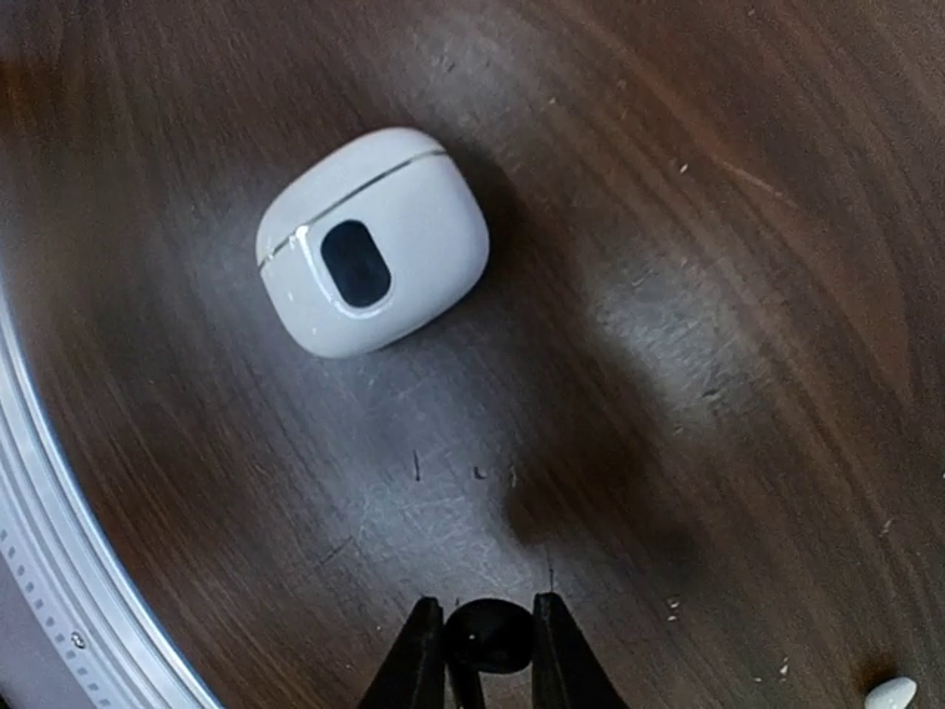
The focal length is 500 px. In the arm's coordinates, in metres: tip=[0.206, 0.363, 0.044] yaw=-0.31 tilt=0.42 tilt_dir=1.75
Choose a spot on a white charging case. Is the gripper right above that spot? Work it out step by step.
White charging case: pixel (372, 242)
Where the gripper would land: (487, 619)
Error right in the image ≈ -0.025 m
Error up in the image ≈ 0.077 m
Image right, in the arm's axes = (cos(yaw), sin(yaw)) = (cos(-0.31), sin(-0.31)) = (0.952, -0.305)
Image up, in the arm's axes = (-sin(yaw), cos(yaw)) = (0.305, 0.952)
Move = error right × image right + error up × image up = -0.025 × (0.952, -0.305) + 0.077 × (0.305, 0.952) = (0.000, 0.081) m
New position = tip + move = (0.206, 0.363) + (0.000, 0.081) = (0.206, 0.444) m
Length of the move = √(0.000² + 0.081²) = 0.081 m
Lined up (within 0.02 m)? 0.081 ≥ 0.02, so no
